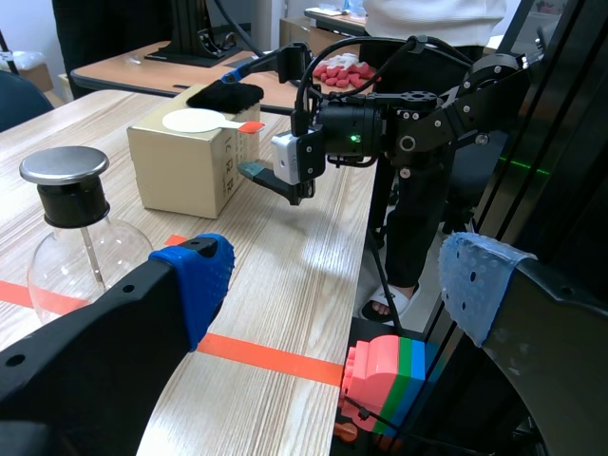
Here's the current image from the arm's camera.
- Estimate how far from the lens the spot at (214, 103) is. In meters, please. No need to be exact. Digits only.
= 0.46
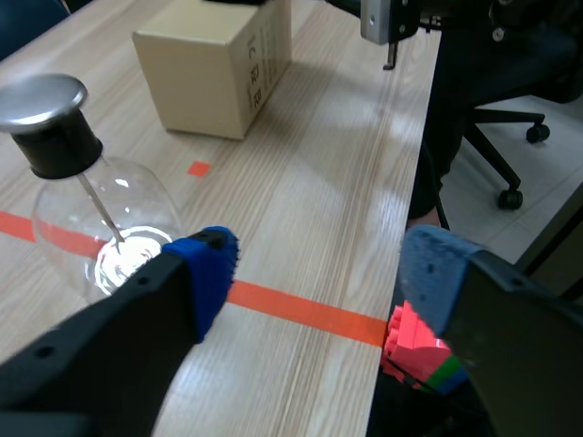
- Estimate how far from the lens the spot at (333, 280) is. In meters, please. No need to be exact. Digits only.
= 0.29
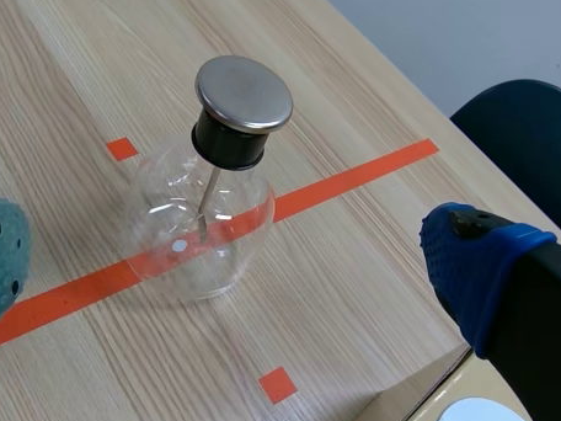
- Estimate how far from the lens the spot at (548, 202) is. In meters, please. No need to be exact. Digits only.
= 0.56
